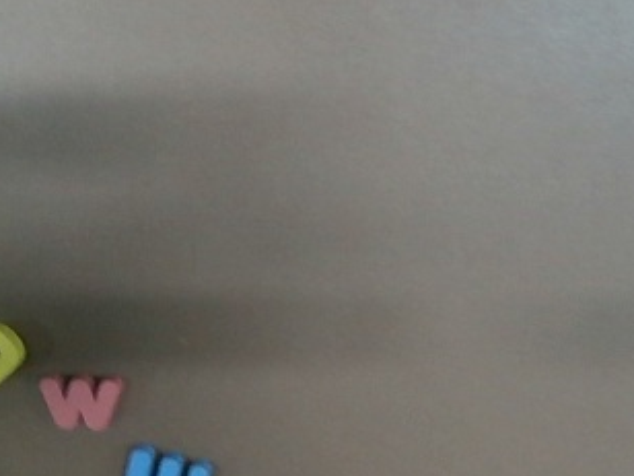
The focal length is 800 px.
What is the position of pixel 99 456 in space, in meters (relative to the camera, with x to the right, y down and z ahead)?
(-0.101, 0.102, 0.372)

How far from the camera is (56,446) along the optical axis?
372mm

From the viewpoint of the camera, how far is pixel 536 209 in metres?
0.337

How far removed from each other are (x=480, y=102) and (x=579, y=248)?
76 mm

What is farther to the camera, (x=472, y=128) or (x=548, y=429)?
(x=548, y=429)

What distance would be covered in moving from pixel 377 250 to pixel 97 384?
0.464 ft

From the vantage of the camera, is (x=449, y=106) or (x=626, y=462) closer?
(x=449, y=106)

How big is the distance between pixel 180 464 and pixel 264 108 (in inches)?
6.48

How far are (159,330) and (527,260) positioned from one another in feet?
0.540

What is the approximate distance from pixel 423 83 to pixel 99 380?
0.195 metres

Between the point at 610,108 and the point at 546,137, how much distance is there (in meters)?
0.028

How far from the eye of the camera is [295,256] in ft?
1.138

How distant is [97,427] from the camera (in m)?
0.361

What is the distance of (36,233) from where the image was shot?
351 mm

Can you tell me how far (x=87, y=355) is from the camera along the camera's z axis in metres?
0.362

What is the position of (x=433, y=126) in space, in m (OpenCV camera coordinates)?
(0.049, -0.046, 0.332)

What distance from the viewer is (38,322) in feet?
1.181

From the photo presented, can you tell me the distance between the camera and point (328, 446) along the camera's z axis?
1.194 ft

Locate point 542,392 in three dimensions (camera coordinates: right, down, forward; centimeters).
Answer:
(10.0, 6.9, 35.3)

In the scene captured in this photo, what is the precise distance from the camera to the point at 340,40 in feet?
1.072
